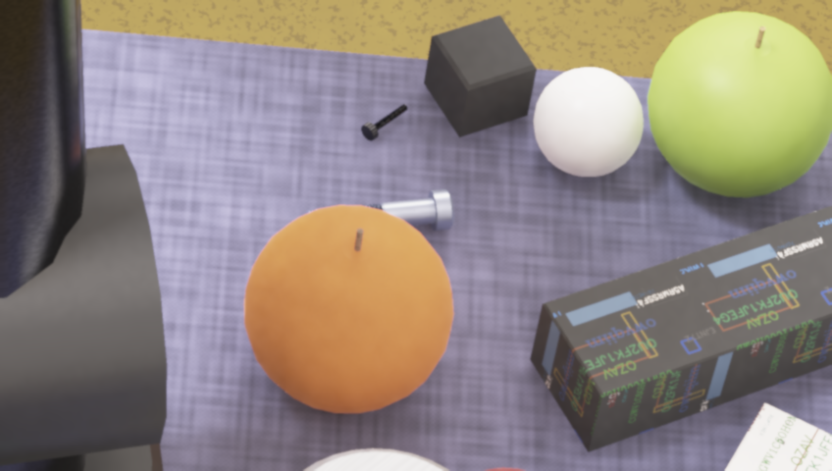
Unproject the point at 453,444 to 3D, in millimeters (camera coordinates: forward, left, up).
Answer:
(1180, -14, -76)

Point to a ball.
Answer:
[588,122]

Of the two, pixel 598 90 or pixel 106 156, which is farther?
pixel 598 90

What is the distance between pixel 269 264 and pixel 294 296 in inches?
0.77

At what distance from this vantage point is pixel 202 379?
3.895 ft

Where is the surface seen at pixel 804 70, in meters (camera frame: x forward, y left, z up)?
(1.231, -0.148, 0.063)

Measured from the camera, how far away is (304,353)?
3.737ft

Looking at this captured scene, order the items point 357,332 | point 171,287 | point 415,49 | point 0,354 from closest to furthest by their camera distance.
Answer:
point 0,354, point 357,332, point 171,287, point 415,49

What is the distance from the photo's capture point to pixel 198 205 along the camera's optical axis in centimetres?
123.9

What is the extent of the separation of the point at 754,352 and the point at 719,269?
3.5cm

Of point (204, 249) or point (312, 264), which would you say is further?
point (204, 249)

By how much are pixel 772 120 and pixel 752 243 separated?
0.162 feet

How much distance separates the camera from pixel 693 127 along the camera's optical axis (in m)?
1.23

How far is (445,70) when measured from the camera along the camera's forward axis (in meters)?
1.26

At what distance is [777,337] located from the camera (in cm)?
118.5

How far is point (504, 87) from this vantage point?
126.2 cm

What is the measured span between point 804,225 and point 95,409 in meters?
0.32

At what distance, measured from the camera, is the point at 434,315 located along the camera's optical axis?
3.771 feet
